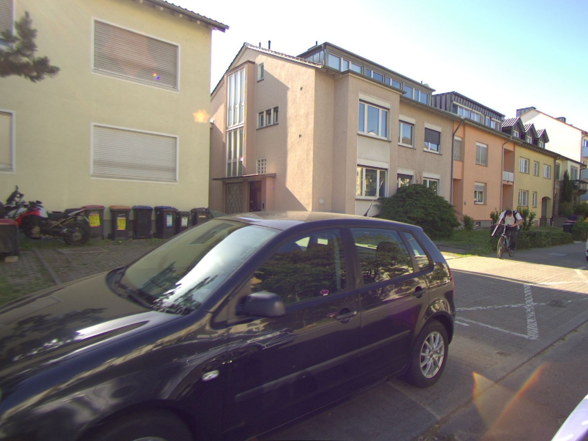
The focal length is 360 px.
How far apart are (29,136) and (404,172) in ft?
59.6

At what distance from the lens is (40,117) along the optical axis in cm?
1068

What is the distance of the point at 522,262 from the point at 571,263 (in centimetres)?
179

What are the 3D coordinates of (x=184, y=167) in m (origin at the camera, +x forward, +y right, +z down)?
(13.44, -4.00, -1.89)

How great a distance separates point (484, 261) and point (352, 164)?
27.3ft

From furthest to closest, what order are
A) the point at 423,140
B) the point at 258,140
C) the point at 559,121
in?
the point at 559,121
the point at 423,140
the point at 258,140

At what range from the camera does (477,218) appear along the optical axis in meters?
27.9

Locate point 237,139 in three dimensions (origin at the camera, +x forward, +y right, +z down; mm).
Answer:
(21881, -3393, -4649)

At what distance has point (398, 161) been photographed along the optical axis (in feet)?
70.1

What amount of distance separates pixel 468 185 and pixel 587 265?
661 inches

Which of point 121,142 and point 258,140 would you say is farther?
point 258,140

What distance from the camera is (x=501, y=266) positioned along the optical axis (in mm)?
9712

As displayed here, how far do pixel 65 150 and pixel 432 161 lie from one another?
20.4m

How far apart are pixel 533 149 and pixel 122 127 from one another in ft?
120

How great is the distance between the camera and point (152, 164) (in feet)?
42.0

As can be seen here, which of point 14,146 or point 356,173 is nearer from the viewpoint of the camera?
point 14,146

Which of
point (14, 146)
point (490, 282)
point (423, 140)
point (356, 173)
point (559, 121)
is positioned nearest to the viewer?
point (490, 282)

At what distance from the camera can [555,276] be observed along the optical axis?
872 centimetres

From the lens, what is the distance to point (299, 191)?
1807cm

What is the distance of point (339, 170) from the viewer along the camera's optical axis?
696 inches

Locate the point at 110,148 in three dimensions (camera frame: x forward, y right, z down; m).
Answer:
(11.96, -5.93, -2.25)

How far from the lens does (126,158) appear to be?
40.3ft

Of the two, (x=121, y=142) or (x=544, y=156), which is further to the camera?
(x=544, y=156)
